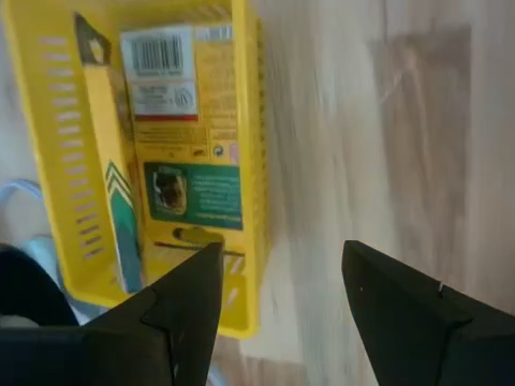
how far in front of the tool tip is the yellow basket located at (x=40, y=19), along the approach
77 mm
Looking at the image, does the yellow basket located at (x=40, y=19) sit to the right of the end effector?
no
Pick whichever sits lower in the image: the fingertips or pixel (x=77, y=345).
pixel (x=77, y=345)
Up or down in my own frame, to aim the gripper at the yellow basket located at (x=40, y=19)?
up
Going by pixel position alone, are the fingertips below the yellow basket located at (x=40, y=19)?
yes
